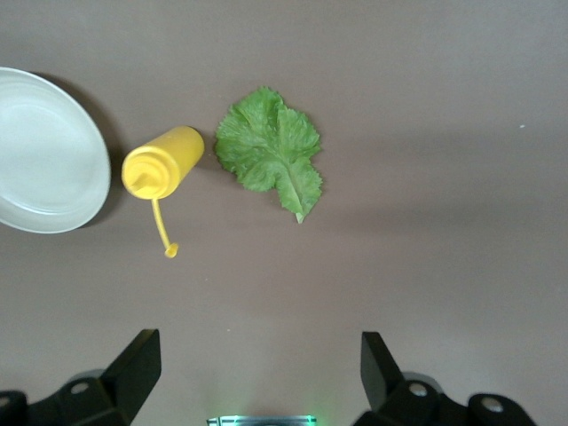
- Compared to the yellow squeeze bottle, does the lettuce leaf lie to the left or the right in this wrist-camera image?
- Right
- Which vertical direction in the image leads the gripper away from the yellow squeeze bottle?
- Down
